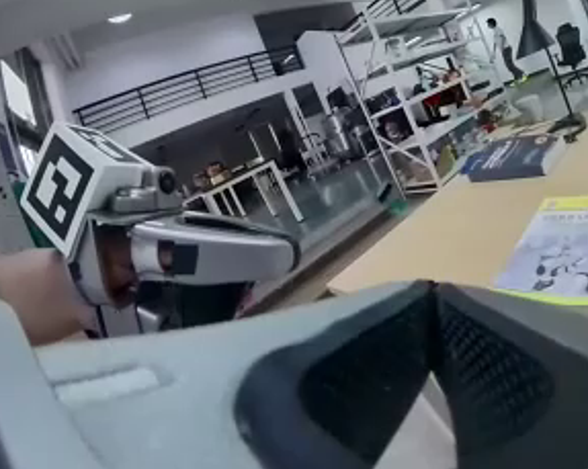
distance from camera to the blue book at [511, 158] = 66.3 cm
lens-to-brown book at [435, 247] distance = Not in the image
